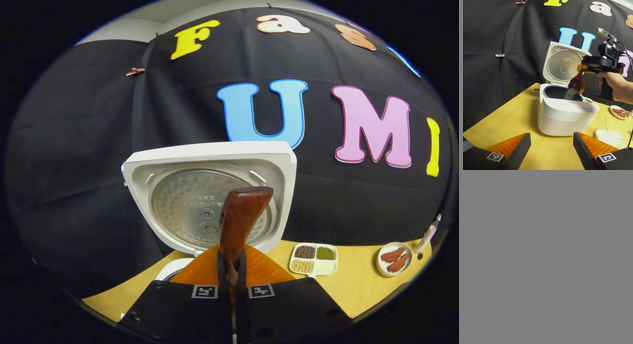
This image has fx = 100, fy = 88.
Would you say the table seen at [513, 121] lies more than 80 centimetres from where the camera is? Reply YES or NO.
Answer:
NO
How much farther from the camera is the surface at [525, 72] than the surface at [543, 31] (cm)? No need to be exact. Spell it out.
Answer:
eighteen centimetres
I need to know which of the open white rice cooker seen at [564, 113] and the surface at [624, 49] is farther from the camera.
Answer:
the surface at [624, 49]
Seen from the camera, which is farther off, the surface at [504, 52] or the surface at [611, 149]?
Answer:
the surface at [504, 52]
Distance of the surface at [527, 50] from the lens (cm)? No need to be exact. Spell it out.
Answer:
eighty-nine centimetres
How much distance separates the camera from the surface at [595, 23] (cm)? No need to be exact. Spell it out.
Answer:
sixty-six centimetres
